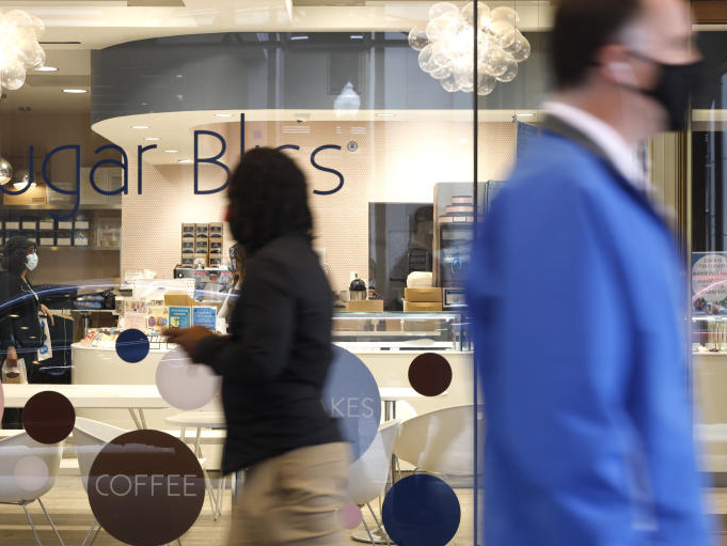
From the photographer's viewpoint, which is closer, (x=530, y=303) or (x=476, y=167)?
(x=530, y=303)

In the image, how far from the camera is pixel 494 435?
108 centimetres

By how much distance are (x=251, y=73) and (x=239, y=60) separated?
0.06m

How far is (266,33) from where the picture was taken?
137 inches

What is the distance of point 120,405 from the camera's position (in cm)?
341

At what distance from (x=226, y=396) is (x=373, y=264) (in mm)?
1357

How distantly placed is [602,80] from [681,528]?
0.50 meters

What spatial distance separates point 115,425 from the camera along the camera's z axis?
3409 mm

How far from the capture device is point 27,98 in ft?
11.3

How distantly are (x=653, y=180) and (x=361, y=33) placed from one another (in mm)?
1224

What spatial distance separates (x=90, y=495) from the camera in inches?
135

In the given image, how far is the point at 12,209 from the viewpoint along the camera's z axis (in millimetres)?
3405

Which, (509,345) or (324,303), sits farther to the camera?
(324,303)

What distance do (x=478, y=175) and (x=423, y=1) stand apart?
25.9 inches

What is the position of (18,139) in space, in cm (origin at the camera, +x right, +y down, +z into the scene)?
(-120, -46, 340)

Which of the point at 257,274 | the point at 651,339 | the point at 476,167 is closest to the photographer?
the point at 651,339

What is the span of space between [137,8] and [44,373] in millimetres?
1334

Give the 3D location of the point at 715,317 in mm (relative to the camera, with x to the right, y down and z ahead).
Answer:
(1409, 180, 3889)

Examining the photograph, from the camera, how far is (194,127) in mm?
3470

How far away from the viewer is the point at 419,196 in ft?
11.2

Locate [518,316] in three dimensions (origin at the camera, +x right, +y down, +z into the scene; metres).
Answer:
(0.16, 0.05, 1.01)

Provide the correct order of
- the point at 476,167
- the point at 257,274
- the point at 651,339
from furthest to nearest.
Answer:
1. the point at 476,167
2. the point at 257,274
3. the point at 651,339

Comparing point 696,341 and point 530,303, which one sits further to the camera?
point 696,341
